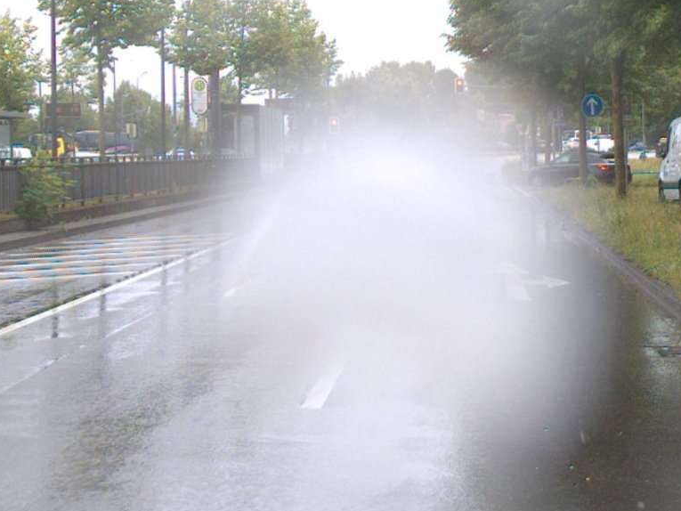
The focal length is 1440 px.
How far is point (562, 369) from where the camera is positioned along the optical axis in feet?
124

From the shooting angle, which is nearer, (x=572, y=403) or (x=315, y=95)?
(x=572, y=403)

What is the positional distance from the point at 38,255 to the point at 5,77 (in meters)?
41.8

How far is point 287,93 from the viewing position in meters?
63.6

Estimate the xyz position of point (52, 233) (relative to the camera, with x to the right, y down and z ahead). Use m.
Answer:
(-4.94, -0.39, 25.59)

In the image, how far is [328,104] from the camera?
7340 cm

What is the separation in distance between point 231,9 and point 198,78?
9.44 m

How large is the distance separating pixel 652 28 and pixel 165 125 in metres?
14.5

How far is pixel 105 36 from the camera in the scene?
3261 centimetres

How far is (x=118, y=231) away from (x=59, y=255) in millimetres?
6569

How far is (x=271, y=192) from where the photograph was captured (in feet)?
176

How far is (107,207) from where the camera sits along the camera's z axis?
31238 mm

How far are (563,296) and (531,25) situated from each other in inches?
290

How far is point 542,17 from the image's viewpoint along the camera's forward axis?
35.3 meters

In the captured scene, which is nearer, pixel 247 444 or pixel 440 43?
pixel 247 444

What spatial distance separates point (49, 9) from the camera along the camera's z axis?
32.0 m

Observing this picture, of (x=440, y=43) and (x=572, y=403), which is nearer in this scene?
(x=572, y=403)

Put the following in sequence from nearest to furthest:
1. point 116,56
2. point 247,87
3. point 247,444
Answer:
point 247,444 → point 116,56 → point 247,87

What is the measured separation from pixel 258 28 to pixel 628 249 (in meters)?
34.3

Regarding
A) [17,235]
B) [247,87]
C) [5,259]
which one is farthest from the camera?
[247,87]

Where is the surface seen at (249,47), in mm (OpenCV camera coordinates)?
(-3254, -7135, 52011)

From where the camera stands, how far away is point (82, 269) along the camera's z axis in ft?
62.7

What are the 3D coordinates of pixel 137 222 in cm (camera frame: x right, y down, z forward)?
(-426, -69, 3101)
